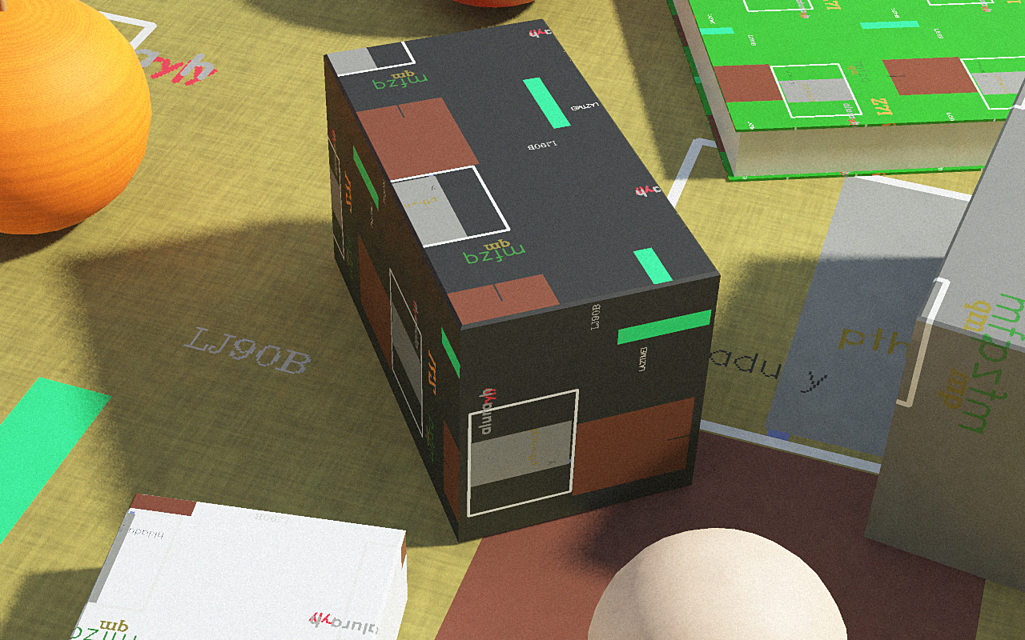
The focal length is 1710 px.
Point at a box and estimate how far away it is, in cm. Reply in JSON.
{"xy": [516, 276], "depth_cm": 39.7}
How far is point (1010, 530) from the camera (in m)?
0.412
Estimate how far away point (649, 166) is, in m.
0.555
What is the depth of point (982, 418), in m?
0.396
